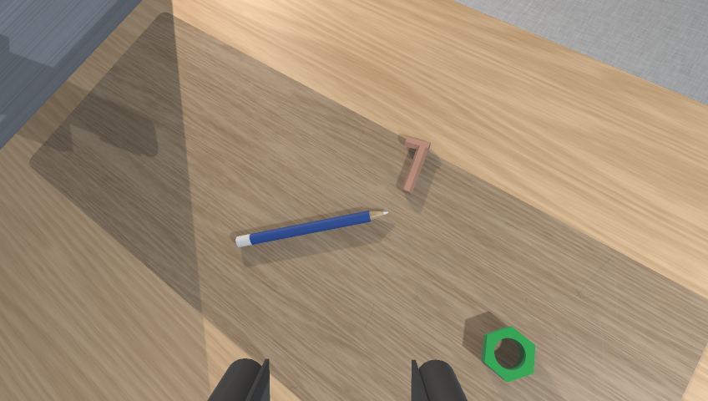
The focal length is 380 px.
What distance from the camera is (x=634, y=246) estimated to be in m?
0.288

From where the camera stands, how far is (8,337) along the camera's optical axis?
0.350m

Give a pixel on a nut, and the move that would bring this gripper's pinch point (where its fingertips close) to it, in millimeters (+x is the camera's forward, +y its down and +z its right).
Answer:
(524, 351), offset (162, 52, 123)

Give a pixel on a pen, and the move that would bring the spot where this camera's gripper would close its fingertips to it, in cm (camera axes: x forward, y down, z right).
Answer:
[308, 228], offset (22.2, -2.9, -3.5)

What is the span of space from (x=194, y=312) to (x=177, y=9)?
350mm

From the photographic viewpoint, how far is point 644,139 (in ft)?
1.022

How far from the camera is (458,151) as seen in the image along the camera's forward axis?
13.17 inches

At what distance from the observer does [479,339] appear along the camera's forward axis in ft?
0.935

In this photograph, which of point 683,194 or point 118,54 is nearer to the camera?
point 683,194

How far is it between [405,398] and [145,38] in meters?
0.465

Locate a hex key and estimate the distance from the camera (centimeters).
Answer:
(416,163), 32.8 centimeters

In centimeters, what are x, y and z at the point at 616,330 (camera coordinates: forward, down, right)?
(27.2, 9.3, 18.9)

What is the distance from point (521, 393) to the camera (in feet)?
0.885

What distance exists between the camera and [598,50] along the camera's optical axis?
1137 mm

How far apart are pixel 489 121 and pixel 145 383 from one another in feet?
1.216

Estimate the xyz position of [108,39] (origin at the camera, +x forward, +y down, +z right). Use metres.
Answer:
(0.449, -0.191, -0.291)

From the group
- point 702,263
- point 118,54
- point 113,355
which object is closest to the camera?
point 702,263

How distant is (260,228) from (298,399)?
144 millimetres

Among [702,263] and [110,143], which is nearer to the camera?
[702,263]

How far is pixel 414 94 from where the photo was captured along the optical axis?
1.179ft
